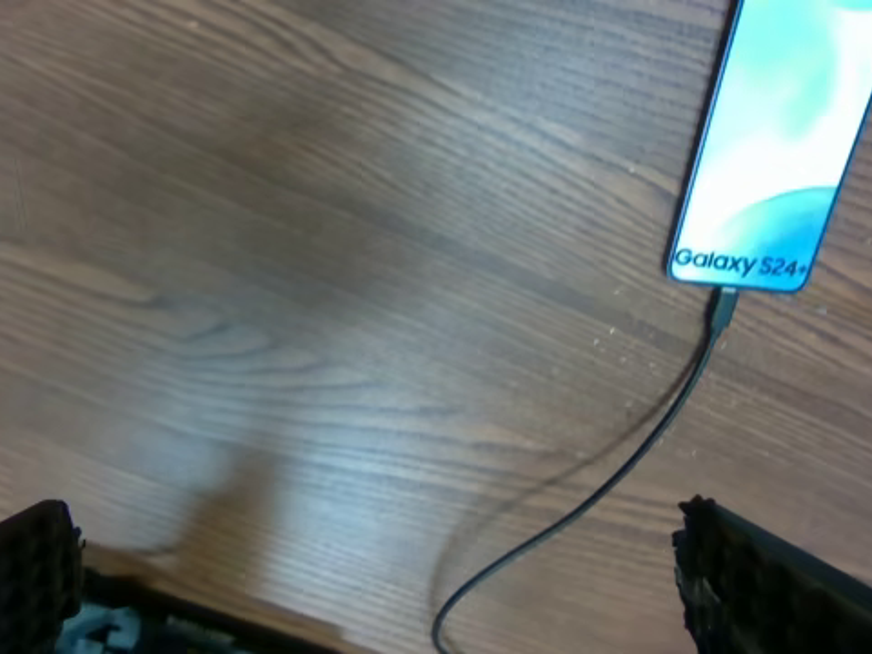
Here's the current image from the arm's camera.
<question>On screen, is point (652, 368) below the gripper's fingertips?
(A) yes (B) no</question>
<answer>(B)</answer>
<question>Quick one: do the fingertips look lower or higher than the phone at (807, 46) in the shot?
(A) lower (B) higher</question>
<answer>(A)</answer>
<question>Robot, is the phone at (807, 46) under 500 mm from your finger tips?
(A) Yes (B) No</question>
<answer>(A)</answer>
